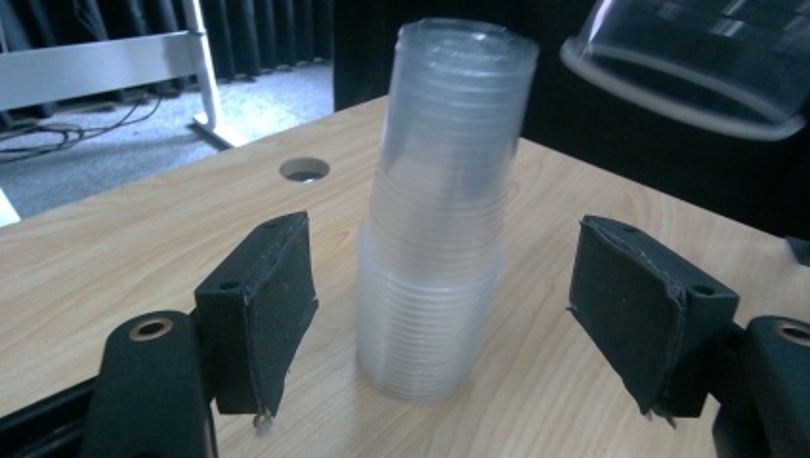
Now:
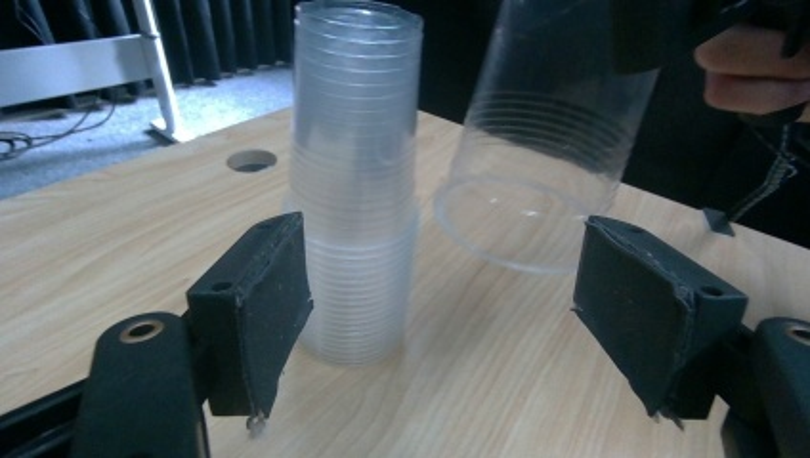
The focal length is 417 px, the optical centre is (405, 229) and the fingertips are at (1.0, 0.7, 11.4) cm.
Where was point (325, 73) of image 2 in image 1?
[423, 104]
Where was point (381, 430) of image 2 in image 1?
out of view
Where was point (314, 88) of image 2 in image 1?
[408, 119]
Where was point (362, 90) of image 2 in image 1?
[461, 125]
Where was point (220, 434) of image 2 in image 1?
out of view
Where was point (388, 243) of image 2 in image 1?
[471, 285]
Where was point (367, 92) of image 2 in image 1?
[466, 128]
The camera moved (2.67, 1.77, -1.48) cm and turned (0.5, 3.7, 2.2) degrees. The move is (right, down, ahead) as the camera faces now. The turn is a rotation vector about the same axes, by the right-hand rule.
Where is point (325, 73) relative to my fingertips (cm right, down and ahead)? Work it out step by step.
Same point in image 1: (423, 104)
Lens distortion: small
Without the rotation = (423, 104) rotated by (-0.5, -3.7, -2.2) degrees = (391, 108)
Parallax in x = 391 - 325 = 66 px
Pixels from centre = 391 - 405 = -14 px
Depth = (focal length · move right - pixels from centre · move ahead) / parallax = (417 · 2.67 - (-14) · (-1.48)) / 66 = (1113.39 - 20.72) / 66 = 1092.67 / 66 = 16.6 cm
Right of the camera = (x - centre x) · depth / focal length = (325 - 405) · 16.6 / 417 = -3.2 cm
Down from the camera = (y - centre y) · depth / focal length = (73 - 229) · 16.6 / 417 = -6.2 cm
Offset = (right, down, depth) - fingertips = (-3.2, -6.2, 16.6) - (1.0, 0.7, 11.4) = (-4.2, -6.9, 5.2) cm
Between the fingers? no
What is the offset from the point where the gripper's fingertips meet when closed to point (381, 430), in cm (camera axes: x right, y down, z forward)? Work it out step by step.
Same point in image 1: out of view, so can't triangulate
Depth by eye ≈ 21.8 cm
Right of the camera = (x - centre x) · depth / focal length = (381 - 405) · 21.8 / 417 = -1.3 cm
Down from the camera = (y - centre y) · depth / focal length = (430 - 229) · 21.8 / 417 = 10.5 cm
Offset = (right, down, depth) - fingertips = (-1.3, 10.5, 21.8) - (1.0, 0.7, 11.4) = (-2.3, 9.8, 10.4) cm
Between the fingers? no
